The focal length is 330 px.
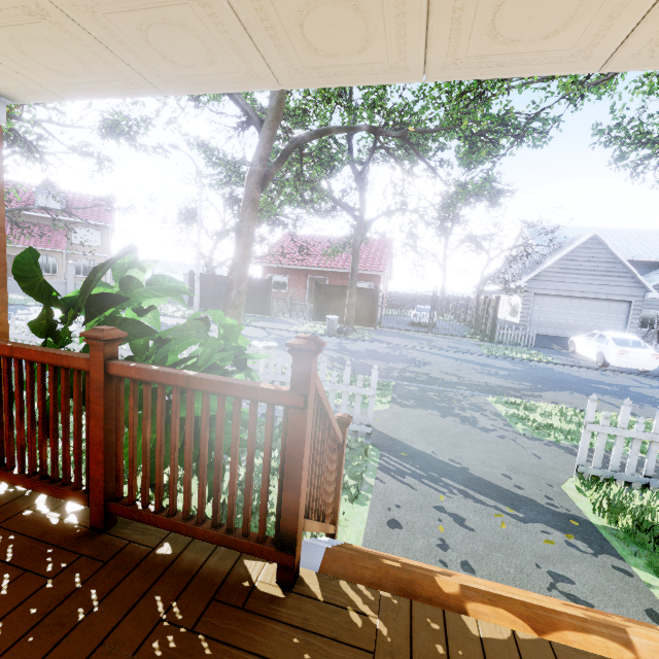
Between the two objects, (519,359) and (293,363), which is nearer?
(293,363)

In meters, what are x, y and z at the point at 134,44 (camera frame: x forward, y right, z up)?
(2.08, -1.23, 1.80)

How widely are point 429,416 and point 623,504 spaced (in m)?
2.99

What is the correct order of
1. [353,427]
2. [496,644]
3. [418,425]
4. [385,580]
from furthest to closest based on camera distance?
1. [418,425]
2. [353,427]
3. [385,580]
4. [496,644]

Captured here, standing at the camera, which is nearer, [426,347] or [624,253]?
[426,347]

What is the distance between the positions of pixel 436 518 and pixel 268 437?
266cm

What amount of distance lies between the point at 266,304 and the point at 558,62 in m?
20.7

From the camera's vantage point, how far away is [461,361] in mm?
12828

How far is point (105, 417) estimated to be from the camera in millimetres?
1683

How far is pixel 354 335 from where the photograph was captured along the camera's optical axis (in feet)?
55.5

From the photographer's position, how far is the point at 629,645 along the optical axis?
1450 mm

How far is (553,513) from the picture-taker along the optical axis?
11.8 feet

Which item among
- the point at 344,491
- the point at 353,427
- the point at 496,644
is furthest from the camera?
the point at 353,427

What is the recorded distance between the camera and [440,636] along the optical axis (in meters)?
1.37

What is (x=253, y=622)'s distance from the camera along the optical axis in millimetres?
1364

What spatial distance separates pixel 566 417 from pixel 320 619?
7.80 metres

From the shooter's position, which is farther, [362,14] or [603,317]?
[603,317]

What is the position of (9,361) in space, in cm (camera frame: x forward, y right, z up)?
(185, -180, -18)

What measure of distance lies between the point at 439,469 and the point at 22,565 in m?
4.12

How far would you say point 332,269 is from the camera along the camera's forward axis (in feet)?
83.9

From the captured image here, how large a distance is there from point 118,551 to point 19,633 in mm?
423

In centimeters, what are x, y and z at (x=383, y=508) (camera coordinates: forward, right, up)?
(339, 56, -184)

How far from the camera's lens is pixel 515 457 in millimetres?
4961
